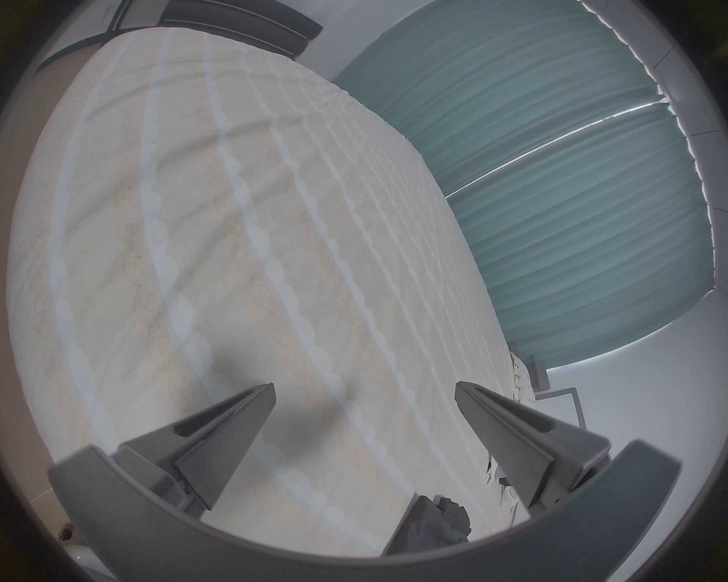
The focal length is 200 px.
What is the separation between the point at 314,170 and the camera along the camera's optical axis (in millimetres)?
232

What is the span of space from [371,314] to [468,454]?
377 millimetres

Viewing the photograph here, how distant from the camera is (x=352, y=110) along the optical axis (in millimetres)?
466

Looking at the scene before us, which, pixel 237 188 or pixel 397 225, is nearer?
pixel 237 188

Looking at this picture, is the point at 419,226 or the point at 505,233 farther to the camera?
the point at 505,233

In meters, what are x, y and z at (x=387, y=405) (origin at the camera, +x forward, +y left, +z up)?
(0.194, -0.026, -0.123)

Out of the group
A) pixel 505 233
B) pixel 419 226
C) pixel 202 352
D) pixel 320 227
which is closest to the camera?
pixel 202 352

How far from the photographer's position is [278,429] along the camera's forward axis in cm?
11.3

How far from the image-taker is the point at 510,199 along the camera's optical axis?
1.103m

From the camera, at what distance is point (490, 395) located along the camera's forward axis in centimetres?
6.7

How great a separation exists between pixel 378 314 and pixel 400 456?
0.169 m

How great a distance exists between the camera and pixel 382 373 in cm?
20.5

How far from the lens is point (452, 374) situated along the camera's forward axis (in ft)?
1.103

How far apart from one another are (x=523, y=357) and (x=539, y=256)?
0.919 m

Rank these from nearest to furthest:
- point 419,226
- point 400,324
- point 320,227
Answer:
point 320,227, point 400,324, point 419,226

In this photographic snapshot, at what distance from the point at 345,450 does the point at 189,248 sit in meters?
0.200

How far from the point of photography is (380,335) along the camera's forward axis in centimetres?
22.2

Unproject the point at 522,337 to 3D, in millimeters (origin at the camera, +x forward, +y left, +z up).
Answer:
(1372, -1356, -395)

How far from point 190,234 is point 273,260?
68 mm

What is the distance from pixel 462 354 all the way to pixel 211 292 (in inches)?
18.12

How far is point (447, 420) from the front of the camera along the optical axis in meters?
0.276

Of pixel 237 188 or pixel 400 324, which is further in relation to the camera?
pixel 400 324

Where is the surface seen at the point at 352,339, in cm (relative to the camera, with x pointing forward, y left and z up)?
(19.1, 1.0, -4.7)
